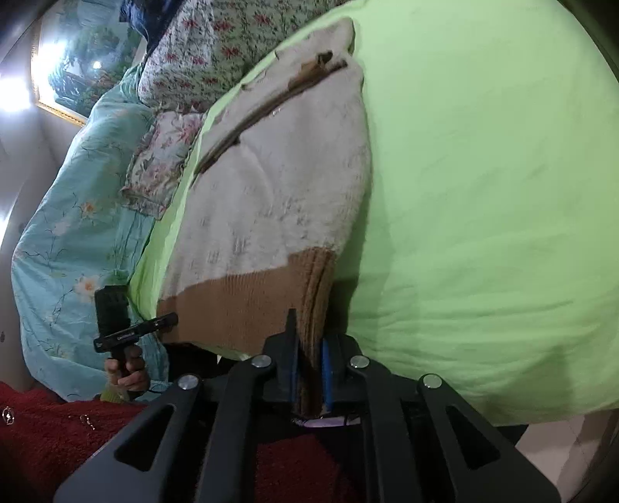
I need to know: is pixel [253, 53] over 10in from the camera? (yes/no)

Yes

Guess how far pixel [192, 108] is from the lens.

27.3in

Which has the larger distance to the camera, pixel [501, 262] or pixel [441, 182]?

Pixel [441, 182]

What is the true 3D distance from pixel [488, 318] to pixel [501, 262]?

0.9in

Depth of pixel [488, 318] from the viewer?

2.8in

